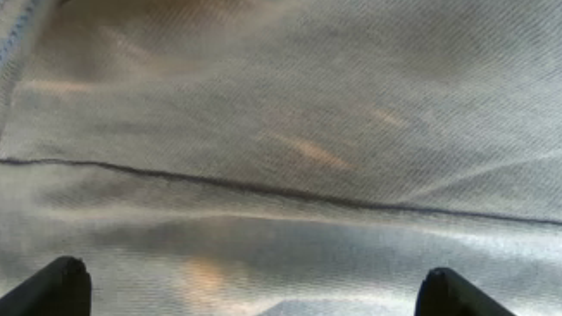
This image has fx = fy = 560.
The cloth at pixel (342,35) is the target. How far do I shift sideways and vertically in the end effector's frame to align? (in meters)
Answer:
Move 0.018 meters to the right and 0.031 meters up.
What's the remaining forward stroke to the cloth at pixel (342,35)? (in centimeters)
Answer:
Still 3.8 centimeters.
